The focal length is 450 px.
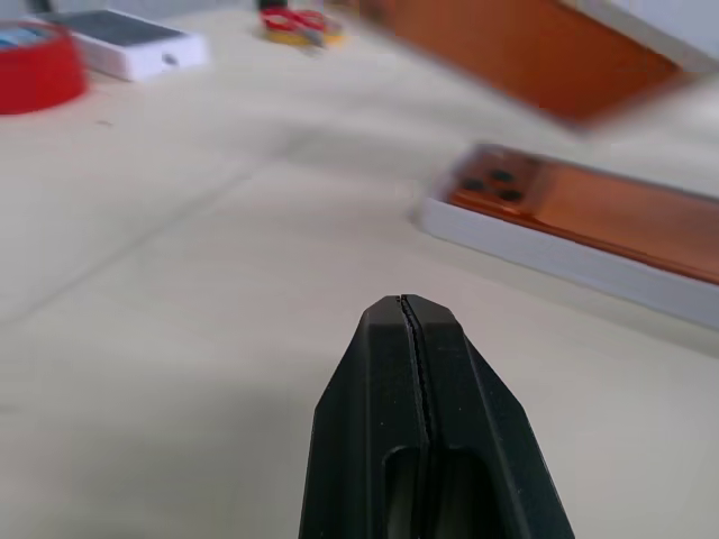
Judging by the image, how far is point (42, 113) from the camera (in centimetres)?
36.0

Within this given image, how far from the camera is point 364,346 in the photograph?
7.2cm

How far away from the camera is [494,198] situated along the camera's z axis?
22.5 centimetres

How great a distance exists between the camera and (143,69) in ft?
1.394

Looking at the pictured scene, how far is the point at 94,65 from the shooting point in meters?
0.425

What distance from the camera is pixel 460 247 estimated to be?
23.2 cm

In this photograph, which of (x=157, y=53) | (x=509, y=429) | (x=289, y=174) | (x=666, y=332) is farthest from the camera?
(x=157, y=53)

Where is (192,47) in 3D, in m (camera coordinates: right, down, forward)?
(-0.172, -0.231, 0.454)

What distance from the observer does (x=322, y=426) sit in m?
0.063

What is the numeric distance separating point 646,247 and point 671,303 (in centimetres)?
2.7

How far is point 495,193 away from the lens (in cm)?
22.8

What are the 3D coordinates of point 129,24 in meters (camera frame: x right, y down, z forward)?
(-0.246, -0.265, 0.470)

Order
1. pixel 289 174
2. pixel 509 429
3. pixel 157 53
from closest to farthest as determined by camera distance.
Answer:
1. pixel 509 429
2. pixel 289 174
3. pixel 157 53

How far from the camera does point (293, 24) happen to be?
52.2 centimetres

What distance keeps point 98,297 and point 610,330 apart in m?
0.224

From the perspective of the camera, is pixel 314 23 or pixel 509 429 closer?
pixel 509 429

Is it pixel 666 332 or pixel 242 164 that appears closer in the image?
pixel 666 332

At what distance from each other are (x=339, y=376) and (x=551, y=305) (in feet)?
0.518

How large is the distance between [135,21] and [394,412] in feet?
1.859

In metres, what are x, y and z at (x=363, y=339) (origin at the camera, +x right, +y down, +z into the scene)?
(0.001, 0.011, 0.074)

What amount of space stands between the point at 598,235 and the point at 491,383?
164 mm

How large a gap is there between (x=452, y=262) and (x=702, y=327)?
11.2cm
